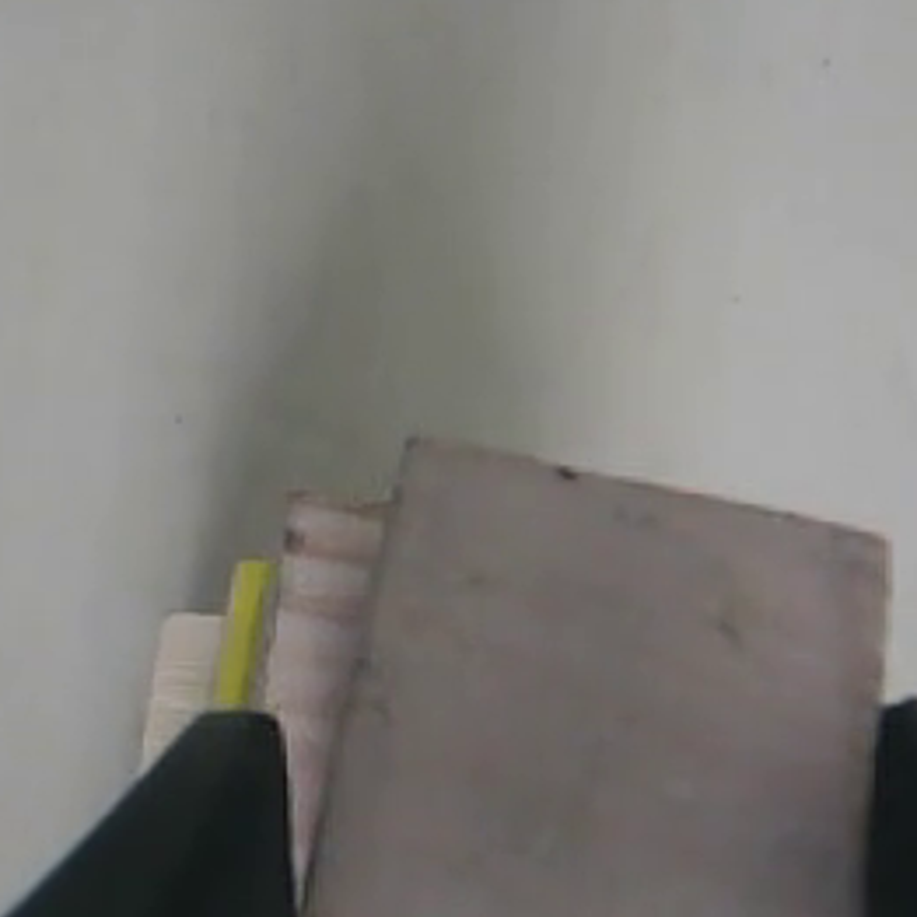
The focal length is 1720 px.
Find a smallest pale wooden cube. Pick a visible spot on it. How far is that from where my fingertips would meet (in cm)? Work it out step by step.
Where the fingertips would meet: pixel (580, 838), depth ≈ 12.0 cm
Smallest pale wooden cube: pixel (589, 841), depth ≈ 11.0 cm
Ahead = object depth - fingertip depth = 11.0 - 12.0 = -1.0 cm
Right of the fingertips ≈ 0.0 cm
Down from the fingertips ≈ -0.3 cm
Straight-line distance = √(ahead² + right² + down²) = √((-1.0)² + 0.0² + (-0.3)²) = 1.0 cm
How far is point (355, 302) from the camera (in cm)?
39.4
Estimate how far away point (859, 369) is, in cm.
41.6
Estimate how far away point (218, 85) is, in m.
0.41
